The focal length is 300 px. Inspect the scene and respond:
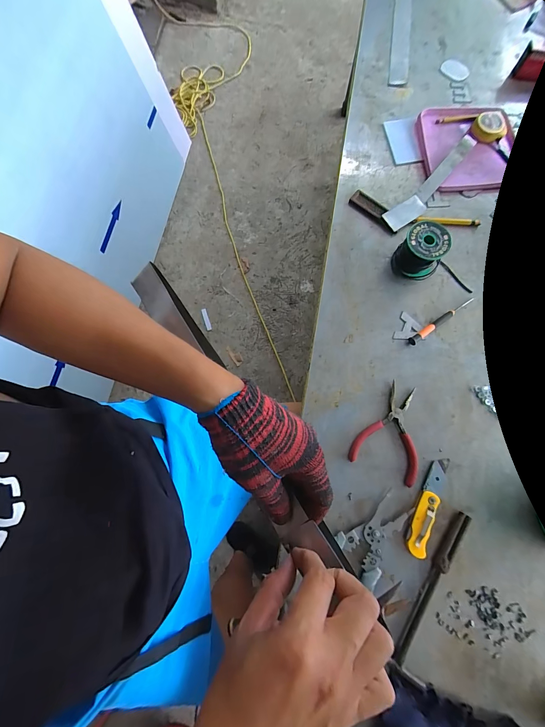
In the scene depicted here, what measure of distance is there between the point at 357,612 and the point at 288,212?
1.560m

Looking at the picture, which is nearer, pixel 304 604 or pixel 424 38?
pixel 304 604

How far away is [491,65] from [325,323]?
77.2cm

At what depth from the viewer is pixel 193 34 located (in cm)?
173.8

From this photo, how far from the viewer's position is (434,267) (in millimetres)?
529

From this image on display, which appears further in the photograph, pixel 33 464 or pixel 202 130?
pixel 202 130

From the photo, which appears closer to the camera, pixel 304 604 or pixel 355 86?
pixel 304 604

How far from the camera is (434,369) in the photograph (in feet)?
1.652

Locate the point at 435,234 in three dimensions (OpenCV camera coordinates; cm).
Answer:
(26.6, -21.1, 49.6)

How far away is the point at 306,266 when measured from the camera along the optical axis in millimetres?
1395

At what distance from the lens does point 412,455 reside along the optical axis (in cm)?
46.6

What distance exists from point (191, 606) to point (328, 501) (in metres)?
0.343

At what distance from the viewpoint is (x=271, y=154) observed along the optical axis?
1.571m

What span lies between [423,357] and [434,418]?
0.102 m

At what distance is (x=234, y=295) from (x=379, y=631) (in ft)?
4.192

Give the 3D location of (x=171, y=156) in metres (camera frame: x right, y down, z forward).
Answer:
(-0.456, -0.937, 1.371)

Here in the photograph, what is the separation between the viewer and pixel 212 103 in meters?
1.617

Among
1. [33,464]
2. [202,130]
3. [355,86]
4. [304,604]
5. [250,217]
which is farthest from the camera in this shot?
[202,130]

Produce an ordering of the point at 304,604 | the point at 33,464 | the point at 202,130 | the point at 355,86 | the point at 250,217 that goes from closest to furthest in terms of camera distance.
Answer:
the point at 304,604 < the point at 33,464 < the point at 355,86 < the point at 250,217 < the point at 202,130

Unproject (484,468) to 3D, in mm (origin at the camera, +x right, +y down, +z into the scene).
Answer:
(328, 162, 469)

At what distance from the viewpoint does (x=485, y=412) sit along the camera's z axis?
0.490m

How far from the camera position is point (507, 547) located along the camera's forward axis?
444 millimetres

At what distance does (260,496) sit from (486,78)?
3.261 feet
